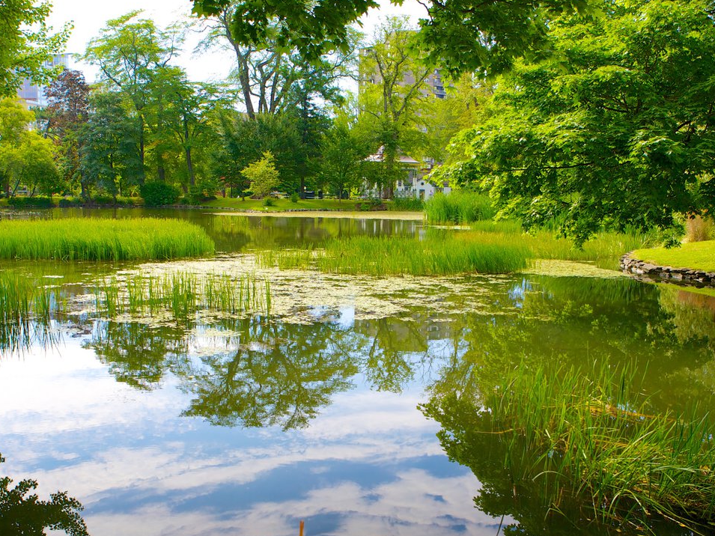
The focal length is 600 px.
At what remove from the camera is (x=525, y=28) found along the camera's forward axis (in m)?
4.99

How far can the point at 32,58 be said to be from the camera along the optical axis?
15261 mm

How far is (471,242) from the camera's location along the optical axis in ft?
42.5

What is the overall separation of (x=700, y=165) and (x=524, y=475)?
19.4 ft

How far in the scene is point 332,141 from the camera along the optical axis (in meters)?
39.6

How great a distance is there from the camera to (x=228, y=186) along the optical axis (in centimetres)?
4238

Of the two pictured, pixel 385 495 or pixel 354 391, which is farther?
pixel 354 391

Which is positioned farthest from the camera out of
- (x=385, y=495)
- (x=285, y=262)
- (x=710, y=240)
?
(x=710, y=240)

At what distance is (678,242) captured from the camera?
12545mm

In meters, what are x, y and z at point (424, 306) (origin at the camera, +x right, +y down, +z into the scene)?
(0.93, 0.54, 8.37)

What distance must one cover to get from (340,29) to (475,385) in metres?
3.24

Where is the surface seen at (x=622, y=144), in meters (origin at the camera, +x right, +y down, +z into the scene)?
(3.56, -1.65, 8.10)

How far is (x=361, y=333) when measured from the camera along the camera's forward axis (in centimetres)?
707

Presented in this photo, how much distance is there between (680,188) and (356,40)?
107 ft

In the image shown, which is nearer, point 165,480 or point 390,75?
point 165,480

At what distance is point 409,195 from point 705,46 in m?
41.8

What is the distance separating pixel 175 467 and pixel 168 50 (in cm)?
4362

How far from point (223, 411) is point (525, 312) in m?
4.92

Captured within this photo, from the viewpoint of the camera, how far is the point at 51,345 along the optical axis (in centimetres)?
630

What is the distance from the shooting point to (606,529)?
3.03 metres

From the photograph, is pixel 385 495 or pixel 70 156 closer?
pixel 385 495

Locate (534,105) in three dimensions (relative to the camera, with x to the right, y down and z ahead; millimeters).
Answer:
(2669, -2435, 9082)

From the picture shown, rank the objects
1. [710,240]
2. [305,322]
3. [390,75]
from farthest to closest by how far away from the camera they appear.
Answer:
[390,75] → [710,240] → [305,322]
